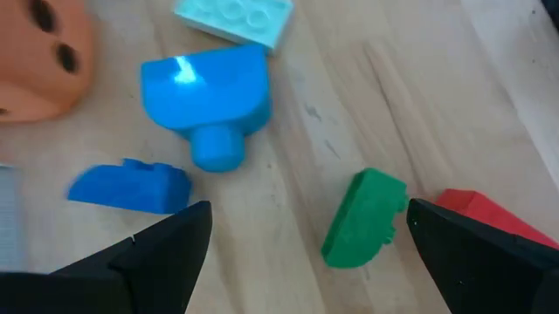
If the pale teal block located at 245,21 were stacked directly on top of the orange dotted die located at 45,25, which way would the pale teal block located at 245,21 have to shift sideways in the image: right or left? Answer: left
After a left-right mirror of this image, would the blue block located at 136,186 sit in the right or left half? Answer: right
To have a horizontal scan of the image reach the blue block located at 136,186 only after the green block located at 376,199, should it begin at the left or right edge? Answer: right
If the pale teal block located at 245,21 is towed to the right on screen, is it being pulled toward the green block located at 376,199? Answer: yes
